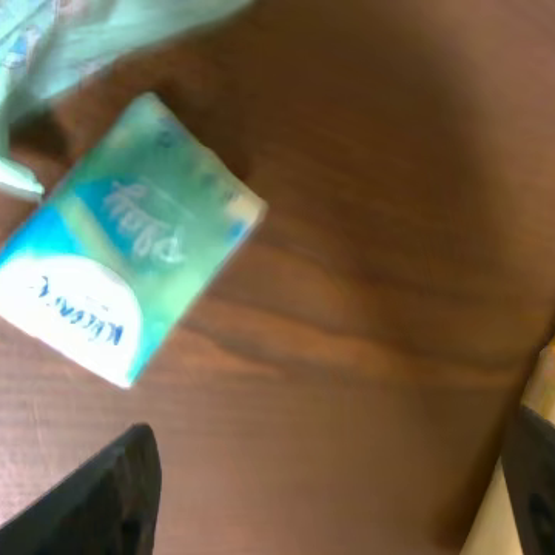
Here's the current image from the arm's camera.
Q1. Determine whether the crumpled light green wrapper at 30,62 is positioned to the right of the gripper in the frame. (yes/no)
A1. No

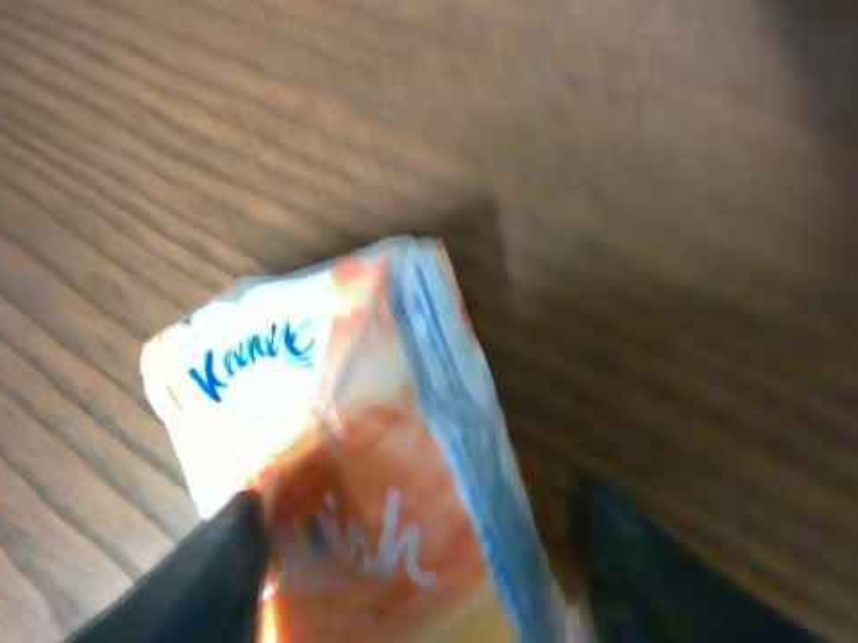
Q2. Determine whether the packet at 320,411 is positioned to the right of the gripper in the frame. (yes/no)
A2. No

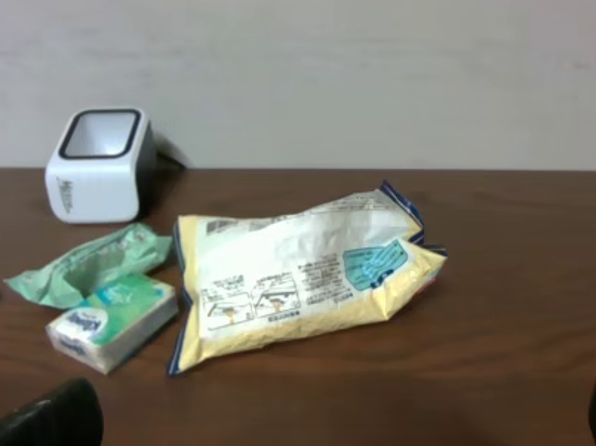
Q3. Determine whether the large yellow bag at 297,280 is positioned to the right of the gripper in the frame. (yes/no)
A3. No

